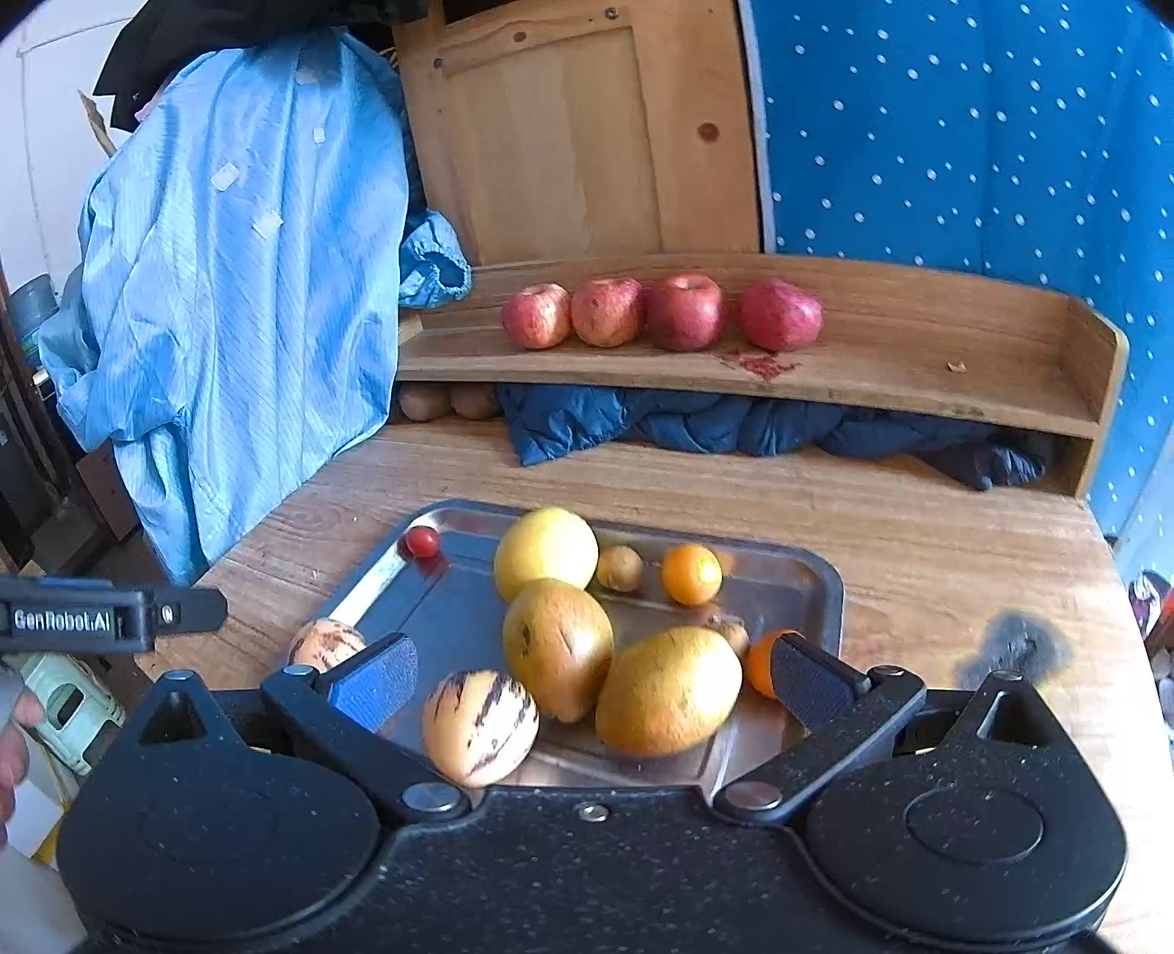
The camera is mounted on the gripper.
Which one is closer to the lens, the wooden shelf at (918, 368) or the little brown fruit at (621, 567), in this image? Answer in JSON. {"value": "little brown fruit"}
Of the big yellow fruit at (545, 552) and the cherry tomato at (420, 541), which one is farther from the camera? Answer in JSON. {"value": "cherry tomato"}
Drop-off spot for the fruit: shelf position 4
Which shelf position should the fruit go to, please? The fruit should go to shelf position 4.
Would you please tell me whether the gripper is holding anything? The gripper's jaws are open and do not appear to be holding anything.
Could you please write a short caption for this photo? A black gripper faces a wooden desk set with assorted fruit.
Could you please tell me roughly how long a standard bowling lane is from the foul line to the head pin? About 18 metres (60 feet)
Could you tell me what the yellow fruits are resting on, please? A metal tray
